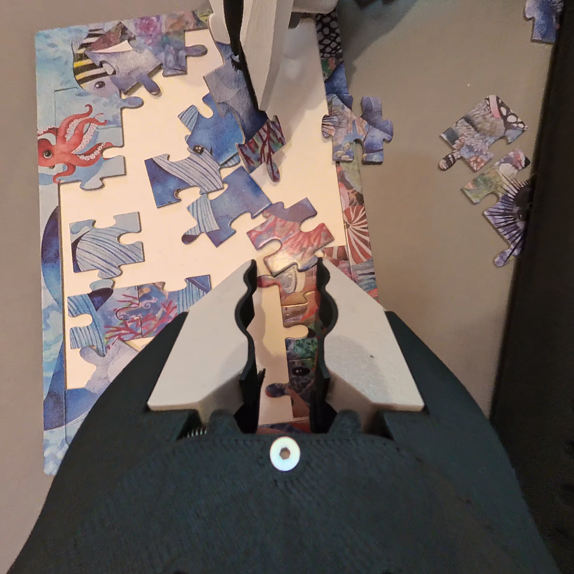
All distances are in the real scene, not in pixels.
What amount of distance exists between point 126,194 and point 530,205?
265 millimetres

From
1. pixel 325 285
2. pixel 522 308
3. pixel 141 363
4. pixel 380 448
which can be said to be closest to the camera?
pixel 380 448

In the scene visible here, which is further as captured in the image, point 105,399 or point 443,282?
point 443,282

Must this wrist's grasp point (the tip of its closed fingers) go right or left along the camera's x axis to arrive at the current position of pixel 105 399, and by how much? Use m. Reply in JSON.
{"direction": "left", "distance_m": 0.048}

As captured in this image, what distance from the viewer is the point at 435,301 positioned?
152 mm

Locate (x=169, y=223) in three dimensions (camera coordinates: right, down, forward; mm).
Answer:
(-79, -42, 161)

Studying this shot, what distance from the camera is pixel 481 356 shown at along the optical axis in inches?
5.82

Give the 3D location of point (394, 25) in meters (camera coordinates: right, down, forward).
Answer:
(0.075, -0.182, 0.168)

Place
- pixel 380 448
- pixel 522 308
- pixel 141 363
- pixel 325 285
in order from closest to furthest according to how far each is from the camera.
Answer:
pixel 380 448, pixel 141 363, pixel 325 285, pixel 522 308

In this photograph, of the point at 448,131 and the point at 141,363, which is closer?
the point at 141,363

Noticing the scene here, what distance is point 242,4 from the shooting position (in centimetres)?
11.1

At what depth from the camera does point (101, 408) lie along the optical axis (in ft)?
0.20

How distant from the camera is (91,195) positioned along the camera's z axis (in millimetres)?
163

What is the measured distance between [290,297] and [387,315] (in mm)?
72

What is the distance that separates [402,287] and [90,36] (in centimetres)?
28.0

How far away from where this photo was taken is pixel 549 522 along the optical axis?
120 mm

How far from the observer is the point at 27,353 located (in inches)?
6.08

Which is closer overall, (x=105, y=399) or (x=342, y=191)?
(x=105, y=399)

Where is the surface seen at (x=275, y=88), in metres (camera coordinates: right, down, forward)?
(-0.008, -0.138, 0.167)

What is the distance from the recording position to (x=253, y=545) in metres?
0.04

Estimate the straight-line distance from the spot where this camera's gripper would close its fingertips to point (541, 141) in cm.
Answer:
18.6

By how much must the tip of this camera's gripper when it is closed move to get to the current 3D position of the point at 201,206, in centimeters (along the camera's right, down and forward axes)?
(-5.7, -3.8, 0.9)

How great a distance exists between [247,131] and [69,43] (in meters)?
0.17

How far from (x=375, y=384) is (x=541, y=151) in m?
0.20

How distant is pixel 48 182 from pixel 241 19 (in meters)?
0.16

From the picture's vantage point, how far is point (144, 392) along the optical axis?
2.56 inches

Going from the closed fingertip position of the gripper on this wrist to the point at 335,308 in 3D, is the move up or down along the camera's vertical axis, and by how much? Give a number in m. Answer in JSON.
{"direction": "down", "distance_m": 0.024}
